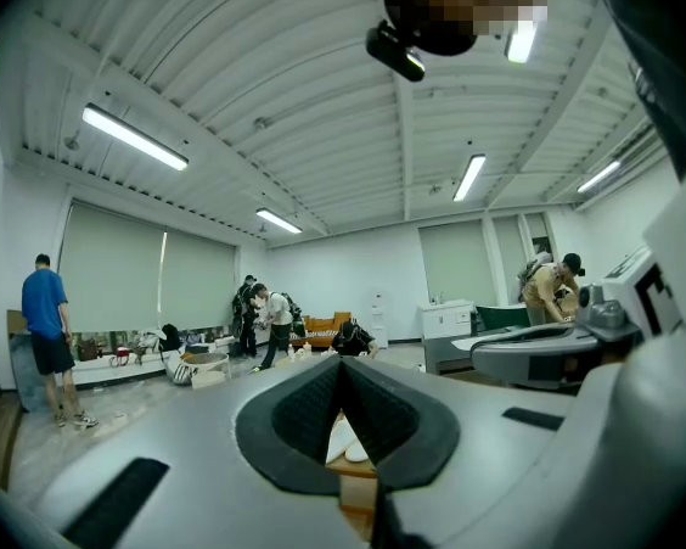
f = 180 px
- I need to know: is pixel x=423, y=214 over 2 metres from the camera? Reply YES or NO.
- YES
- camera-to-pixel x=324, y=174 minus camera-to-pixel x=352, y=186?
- About -0.36 metres
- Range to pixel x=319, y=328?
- About 4.07 metres
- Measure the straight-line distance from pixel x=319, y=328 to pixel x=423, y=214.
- About 3.39 metres
